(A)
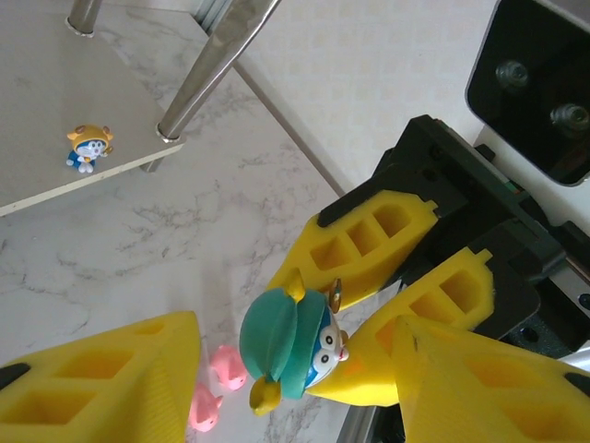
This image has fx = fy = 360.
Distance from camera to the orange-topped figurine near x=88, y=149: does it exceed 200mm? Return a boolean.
True

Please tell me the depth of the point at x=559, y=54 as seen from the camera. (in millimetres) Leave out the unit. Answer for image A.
82

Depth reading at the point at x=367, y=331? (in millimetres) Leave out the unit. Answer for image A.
105

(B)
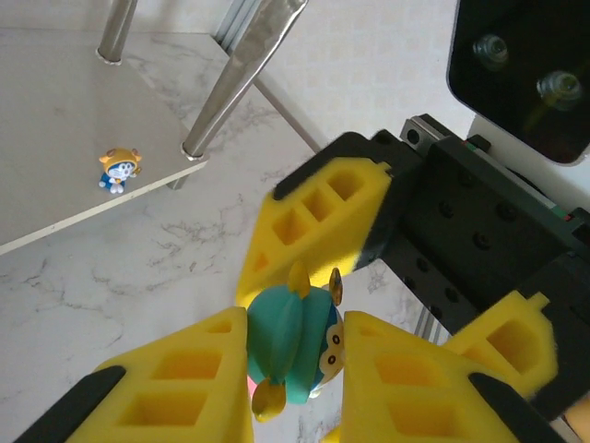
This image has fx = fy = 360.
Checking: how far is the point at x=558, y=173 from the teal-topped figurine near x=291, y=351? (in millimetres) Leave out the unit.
99

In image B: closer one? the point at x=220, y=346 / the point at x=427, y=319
point at x=220, y=346

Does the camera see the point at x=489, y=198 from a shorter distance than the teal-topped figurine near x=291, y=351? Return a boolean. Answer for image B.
False

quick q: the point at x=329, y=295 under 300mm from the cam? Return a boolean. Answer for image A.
True

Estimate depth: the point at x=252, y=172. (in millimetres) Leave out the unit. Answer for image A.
608

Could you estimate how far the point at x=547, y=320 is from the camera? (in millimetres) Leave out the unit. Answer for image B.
88

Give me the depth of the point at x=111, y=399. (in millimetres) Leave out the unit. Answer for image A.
56

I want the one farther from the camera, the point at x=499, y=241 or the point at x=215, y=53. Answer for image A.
point at x=215, y=53

